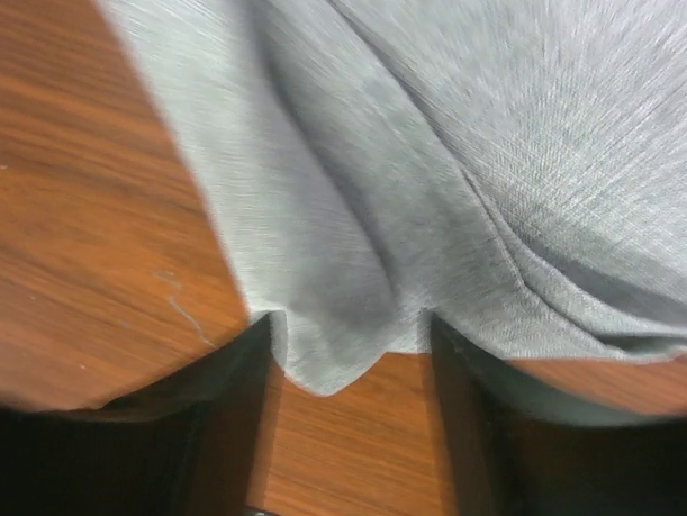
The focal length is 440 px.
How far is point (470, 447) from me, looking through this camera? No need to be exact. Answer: 0.10 m.
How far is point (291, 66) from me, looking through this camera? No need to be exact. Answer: 0.13 m.
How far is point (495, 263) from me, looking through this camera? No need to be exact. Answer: 0.16 m.
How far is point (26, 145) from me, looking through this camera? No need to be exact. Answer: 0.17 m.
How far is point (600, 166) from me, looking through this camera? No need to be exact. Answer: 0.13 m.
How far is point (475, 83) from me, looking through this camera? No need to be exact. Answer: 0.13 m.
